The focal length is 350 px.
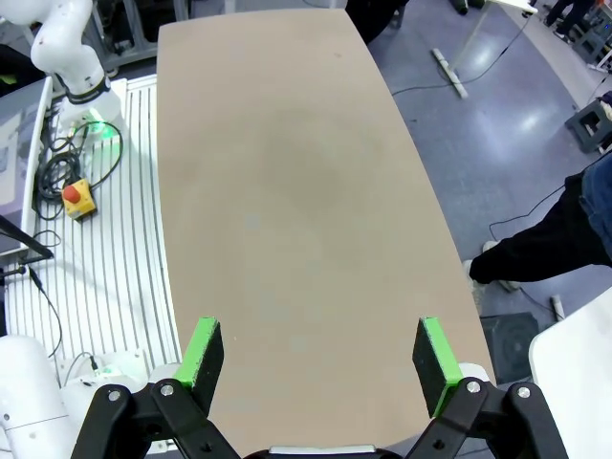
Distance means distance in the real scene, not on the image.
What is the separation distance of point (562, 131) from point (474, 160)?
3.931 feet

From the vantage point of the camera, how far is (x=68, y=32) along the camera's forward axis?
1.681ft

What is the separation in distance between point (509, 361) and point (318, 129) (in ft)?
3.582

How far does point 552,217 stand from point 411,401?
33.08 inches

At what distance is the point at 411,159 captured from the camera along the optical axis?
0.789 meters

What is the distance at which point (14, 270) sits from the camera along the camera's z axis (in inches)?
25.87

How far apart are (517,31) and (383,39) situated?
1877 millimetres

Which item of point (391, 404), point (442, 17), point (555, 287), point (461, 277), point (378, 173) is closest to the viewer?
point (391, 404)

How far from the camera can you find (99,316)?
0.698 metres

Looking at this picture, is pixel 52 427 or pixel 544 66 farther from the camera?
pixel 544 66

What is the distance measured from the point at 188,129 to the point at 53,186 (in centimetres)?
46.1

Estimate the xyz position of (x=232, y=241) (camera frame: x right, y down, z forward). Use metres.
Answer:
(-0.146, 0.009, 0.662)

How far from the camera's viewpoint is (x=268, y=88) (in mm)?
806

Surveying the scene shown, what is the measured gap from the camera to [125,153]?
2.790ft

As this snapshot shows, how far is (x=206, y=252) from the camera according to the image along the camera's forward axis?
647 mm

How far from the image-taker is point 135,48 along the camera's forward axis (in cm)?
177.0

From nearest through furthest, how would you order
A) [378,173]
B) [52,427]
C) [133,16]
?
[52,427], [378,173], [133,16]

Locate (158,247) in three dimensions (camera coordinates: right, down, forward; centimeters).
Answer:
(-35.8, 2.5, 77.7)

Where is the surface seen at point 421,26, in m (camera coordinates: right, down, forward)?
(0.937, -1.748, 2.408)

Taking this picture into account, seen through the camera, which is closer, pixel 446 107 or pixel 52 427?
pixel 52 427

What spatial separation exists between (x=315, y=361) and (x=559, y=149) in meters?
2.667

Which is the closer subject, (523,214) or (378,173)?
(378,173)

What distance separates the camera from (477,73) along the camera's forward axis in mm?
2294
